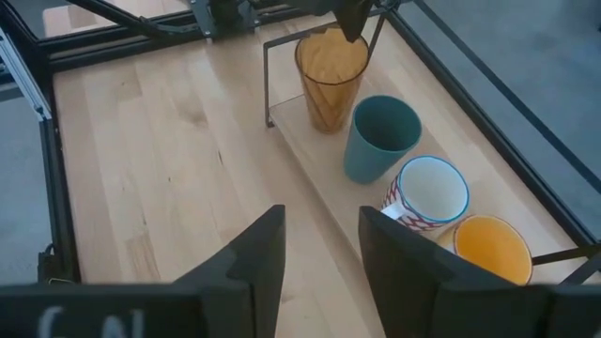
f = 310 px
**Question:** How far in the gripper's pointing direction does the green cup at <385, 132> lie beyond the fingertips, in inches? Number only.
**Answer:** 12.5

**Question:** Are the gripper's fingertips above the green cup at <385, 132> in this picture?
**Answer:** no

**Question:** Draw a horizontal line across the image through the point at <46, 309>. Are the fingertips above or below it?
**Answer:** above

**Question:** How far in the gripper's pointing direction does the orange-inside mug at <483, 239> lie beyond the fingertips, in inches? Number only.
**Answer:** 8.7

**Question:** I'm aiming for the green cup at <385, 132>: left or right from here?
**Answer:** right

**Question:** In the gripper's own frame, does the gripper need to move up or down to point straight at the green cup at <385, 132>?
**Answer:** down

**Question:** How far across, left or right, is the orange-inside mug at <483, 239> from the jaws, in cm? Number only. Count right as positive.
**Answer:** 21.2

